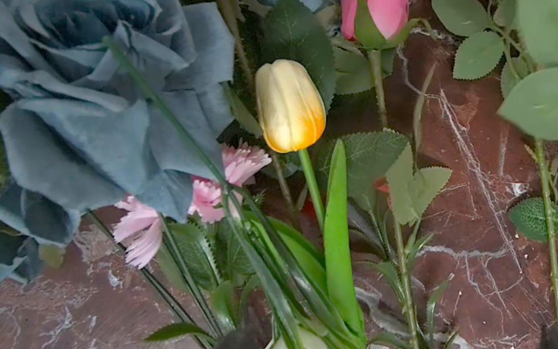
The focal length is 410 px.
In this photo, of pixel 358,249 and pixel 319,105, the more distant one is pixel 358,249.
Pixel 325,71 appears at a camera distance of 22.2 centimetres.
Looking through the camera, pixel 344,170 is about 22.1 centimetres away.
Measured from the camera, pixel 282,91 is 20.5 centimetres away.
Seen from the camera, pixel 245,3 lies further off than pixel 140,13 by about 6.4 centimetres.
